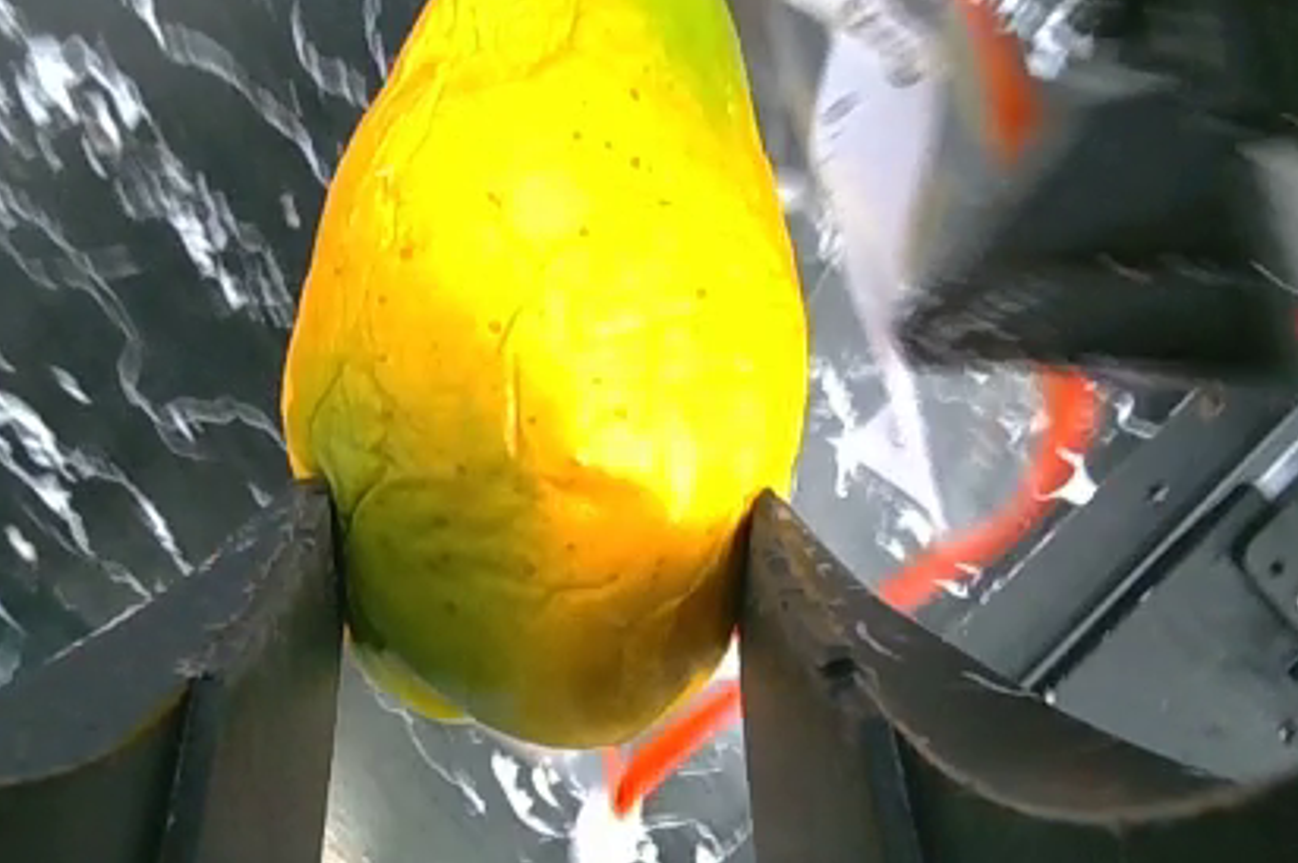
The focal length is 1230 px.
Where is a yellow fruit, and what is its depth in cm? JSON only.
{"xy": [546, 370], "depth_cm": 12.2}
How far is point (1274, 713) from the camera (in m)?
0.486
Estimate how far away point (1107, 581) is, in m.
0.491
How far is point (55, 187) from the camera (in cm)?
45.9
